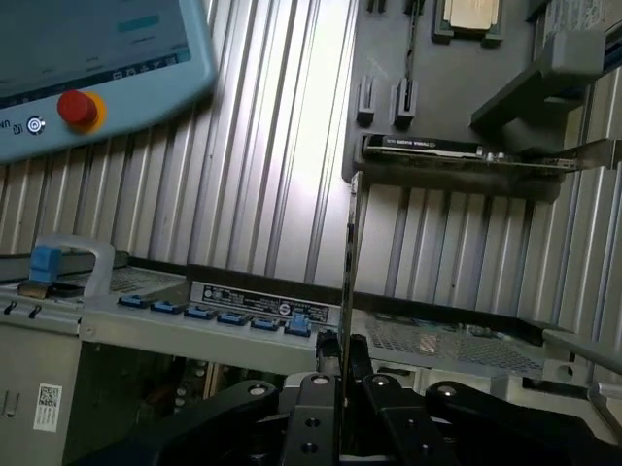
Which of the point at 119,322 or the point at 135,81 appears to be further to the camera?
the point at 135,81

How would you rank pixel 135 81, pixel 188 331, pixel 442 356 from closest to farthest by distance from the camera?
pixel 188 331 < pixel 442 356 < pixel 135 81

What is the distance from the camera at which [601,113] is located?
36.7 centimetres

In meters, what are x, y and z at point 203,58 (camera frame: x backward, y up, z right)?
(-0.340, 0.160, -0.095)

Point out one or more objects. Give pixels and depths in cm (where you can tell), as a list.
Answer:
- red button [77, 108]: 32.7 cm
- teach pendant [96, 49]: 34.9 cm
- gray holder [389, 59]: 36.3 cm
- ram [350, 253]

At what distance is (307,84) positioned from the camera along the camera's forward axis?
1.236ft

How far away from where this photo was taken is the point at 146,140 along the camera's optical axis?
379 millimetres

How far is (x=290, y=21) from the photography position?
37.9cm

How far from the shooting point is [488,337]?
0.32m

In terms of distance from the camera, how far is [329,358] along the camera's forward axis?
0.13m

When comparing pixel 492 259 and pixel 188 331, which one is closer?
pixel 188 331

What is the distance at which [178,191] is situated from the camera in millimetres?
376

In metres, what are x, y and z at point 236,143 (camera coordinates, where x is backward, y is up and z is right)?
(-0.377, 0.093, -0.073)

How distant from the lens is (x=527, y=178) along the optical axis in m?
0.33

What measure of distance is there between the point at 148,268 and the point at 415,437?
343mm

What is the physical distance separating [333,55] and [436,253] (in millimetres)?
219

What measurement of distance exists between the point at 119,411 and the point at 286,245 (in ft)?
0.63

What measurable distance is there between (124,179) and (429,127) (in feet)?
0.99
